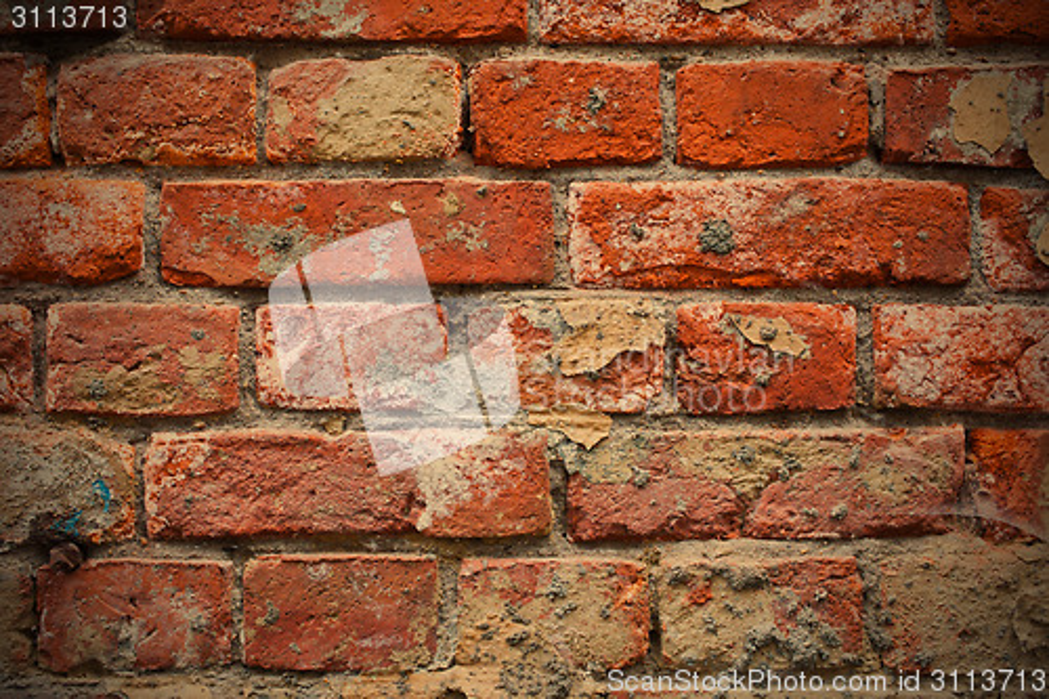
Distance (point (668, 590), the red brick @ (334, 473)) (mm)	220
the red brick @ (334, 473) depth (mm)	572
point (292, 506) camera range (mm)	571
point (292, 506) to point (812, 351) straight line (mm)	339
